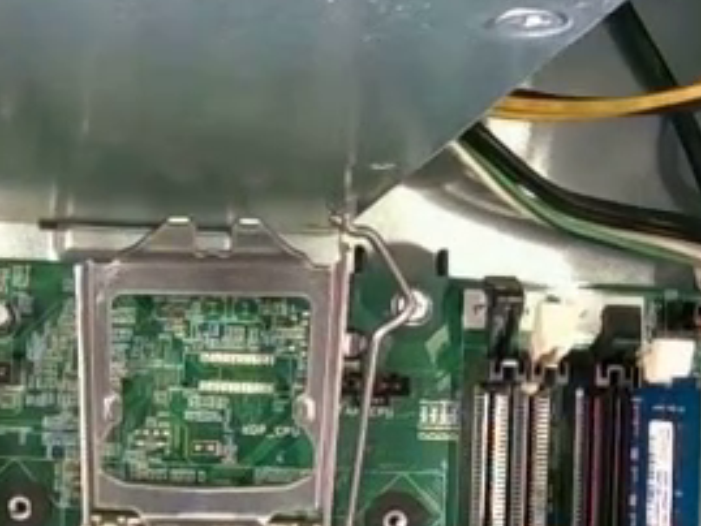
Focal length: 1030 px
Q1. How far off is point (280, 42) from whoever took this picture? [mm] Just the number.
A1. 91

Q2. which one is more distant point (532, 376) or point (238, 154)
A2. point (532, 376)

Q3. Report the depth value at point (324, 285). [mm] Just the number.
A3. 186

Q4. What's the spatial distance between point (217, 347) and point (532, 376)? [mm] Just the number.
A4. 61

